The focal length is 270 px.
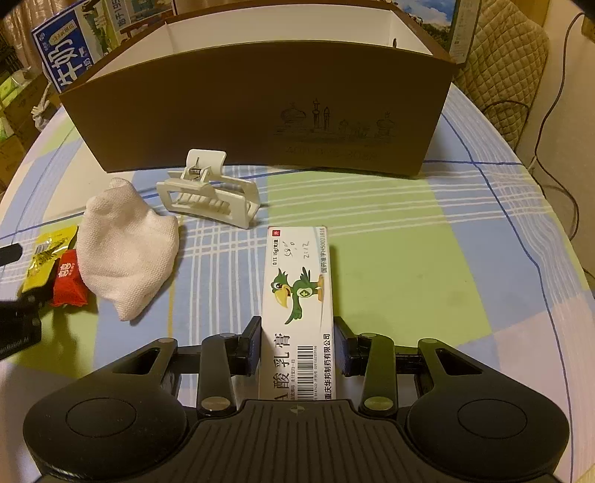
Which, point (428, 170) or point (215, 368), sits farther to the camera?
point (428, 170)

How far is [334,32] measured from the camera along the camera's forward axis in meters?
0.297

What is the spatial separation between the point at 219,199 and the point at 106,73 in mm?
238

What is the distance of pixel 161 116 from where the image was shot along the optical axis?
0.194 m

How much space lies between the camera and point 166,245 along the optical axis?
0.190 meters

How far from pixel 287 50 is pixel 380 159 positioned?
0.394 ft

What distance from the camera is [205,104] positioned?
184 millimetres

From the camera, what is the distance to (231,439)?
0.149 feet

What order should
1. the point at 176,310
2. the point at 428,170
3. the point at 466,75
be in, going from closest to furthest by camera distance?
the point at 176,310
the point at 428,170
the point at 466,75

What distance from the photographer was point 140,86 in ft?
0.538

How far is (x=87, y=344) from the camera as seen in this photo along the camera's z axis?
0.167 metres

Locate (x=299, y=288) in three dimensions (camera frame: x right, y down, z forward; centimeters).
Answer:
(0.1, 1.6, 14.2)

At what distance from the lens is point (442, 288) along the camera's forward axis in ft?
0.591

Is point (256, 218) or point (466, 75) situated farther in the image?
point (466, 75)

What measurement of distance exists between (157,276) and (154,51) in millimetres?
348

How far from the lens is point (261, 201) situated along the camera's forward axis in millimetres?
227

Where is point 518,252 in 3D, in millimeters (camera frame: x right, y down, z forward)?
(197, -5, 190)

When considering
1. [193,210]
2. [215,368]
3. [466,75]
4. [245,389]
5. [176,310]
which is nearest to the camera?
[215,368]

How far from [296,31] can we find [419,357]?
0.423m

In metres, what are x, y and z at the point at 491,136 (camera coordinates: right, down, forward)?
(0.250, -0.156, 0.270)

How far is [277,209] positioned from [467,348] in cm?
17.8

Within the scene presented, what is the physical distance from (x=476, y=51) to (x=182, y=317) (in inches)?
29.85

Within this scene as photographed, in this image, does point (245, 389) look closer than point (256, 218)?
Yes
